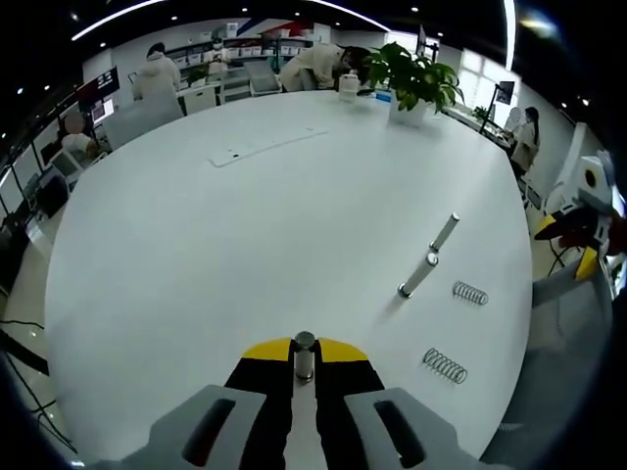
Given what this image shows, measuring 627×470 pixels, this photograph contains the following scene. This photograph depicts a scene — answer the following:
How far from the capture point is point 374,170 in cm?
34.8

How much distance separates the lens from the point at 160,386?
116 millimetres

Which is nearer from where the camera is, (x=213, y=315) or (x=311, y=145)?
(x=213, y=315)

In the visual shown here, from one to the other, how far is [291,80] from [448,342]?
1.79 meters

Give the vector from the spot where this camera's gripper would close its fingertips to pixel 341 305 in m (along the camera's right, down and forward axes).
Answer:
(0.027, -0.002, 0.069)

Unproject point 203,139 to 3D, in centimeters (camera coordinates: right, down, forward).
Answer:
(-27.2, -27.1, 43.7)

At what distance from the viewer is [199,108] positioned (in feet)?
6.53

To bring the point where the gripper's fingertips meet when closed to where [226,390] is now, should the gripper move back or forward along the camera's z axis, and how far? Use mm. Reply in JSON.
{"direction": "back", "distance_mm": 63}

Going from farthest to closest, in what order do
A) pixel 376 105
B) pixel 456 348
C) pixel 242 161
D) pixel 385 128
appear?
pixel 376 105 → pixel 385 128 → pixel 242 161 → pixel 456 348

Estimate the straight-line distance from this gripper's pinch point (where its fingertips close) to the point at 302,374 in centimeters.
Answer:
4.6

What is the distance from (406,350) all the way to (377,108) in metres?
0.99

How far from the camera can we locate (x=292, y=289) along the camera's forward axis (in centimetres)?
19.3

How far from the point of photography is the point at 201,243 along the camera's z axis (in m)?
0.22

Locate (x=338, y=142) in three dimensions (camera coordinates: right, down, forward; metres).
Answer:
(0.068, -0.230, 0.425)

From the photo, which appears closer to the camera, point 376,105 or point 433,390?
point 433,390

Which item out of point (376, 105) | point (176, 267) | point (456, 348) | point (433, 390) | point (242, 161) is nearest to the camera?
point (433, 390)

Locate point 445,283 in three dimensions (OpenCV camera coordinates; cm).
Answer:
(16.1, 4.6, 20.1)

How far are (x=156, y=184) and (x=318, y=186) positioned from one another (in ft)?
1.01

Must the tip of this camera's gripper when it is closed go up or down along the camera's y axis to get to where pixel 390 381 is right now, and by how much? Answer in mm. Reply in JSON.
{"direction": "down", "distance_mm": 58}

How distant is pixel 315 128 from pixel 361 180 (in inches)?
10.29

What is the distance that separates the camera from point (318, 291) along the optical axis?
0.19 m

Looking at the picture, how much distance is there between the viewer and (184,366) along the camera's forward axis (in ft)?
0.44

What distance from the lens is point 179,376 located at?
0.416ft

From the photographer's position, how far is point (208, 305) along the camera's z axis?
0.574ft

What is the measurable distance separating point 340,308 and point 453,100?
84.5 cm

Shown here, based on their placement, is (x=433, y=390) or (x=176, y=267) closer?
(x=433, y=390)

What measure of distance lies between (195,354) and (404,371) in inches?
7.22
